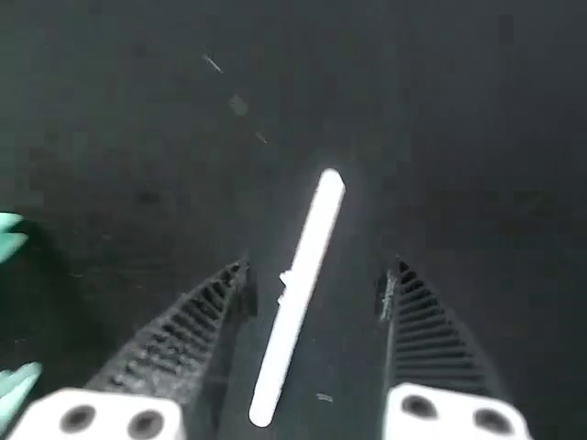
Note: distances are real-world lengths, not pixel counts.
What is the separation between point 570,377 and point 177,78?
27.9 centimetres

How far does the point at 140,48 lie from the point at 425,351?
25.6cm

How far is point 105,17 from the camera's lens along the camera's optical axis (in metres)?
0.28

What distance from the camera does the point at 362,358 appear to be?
22.6 cm

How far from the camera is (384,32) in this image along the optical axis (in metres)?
0.25

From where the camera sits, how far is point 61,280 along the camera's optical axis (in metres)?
0.25

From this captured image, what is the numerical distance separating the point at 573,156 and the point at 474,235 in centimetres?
7.1

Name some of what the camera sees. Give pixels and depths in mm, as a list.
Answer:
- white pen [298,294]: 231 mm

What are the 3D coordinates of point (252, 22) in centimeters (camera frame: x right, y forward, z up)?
(-2.2, 26.4, 12.1)

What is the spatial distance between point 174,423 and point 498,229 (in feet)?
0.68

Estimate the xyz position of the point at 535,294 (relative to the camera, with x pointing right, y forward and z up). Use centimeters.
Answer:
(13.1, 22.3, -4.3)

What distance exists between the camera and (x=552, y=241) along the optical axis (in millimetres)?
226

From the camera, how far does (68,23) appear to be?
27.8cm

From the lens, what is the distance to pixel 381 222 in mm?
236

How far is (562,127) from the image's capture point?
0.767 feet
